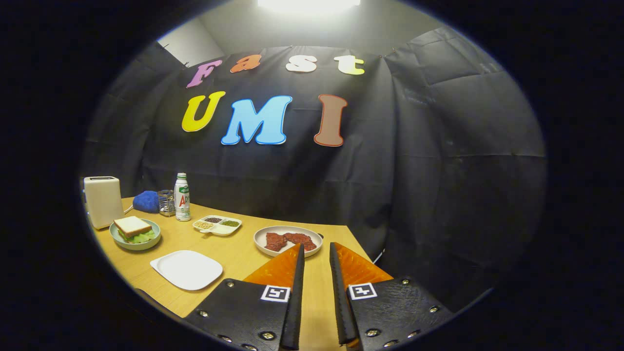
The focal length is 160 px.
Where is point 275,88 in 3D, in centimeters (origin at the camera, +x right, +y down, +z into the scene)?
(-22.3, -57.1, 69.1)

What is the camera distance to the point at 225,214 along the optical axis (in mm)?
630

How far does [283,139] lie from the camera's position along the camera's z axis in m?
0.69

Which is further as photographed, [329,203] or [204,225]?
[329,203]

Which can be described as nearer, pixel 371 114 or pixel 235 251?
pixel 235 251

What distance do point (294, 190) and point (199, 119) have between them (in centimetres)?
75.8

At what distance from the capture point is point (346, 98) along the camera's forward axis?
702 mm

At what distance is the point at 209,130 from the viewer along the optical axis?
682 mm

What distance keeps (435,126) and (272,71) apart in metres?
0.94

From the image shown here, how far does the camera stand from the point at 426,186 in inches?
22.38

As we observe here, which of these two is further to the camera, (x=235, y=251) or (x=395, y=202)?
(x=395, y=202)

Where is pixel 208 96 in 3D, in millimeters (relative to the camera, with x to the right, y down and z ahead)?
(-685, -614, 681)

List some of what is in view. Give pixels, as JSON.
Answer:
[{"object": "leafy greens", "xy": [144, 237]}, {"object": "toaster", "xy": [103, 201]}]

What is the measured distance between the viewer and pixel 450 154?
0.50 metres

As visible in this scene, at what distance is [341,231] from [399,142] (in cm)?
54.2

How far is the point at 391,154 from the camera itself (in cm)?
70.8

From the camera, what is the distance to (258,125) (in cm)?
68.6

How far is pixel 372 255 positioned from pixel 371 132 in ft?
2.33
